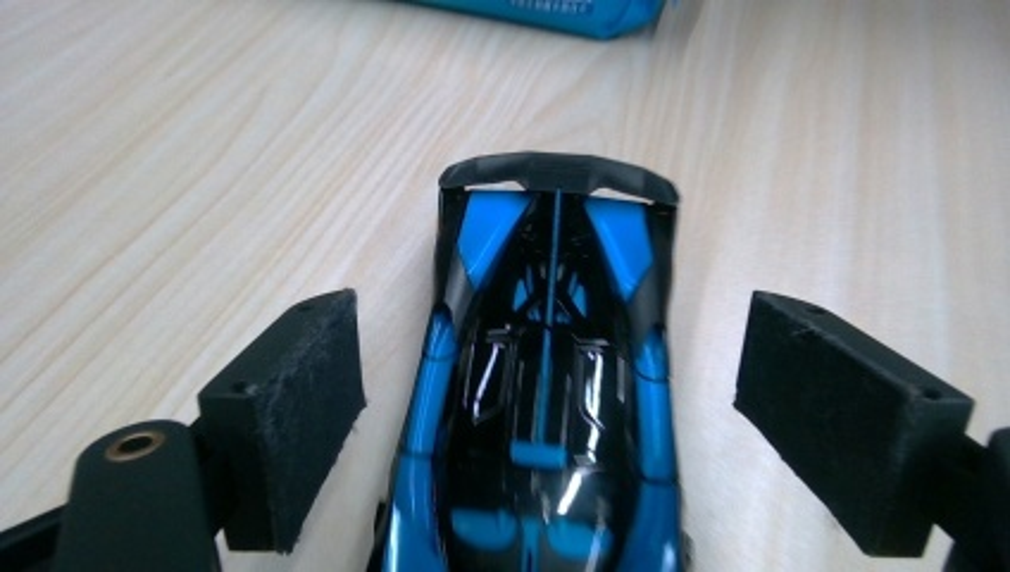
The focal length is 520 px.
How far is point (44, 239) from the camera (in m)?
0.183
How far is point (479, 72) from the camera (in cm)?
23.0
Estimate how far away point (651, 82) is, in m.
0.224
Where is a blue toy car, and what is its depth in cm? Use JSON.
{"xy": [534, 480], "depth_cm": 11.1}
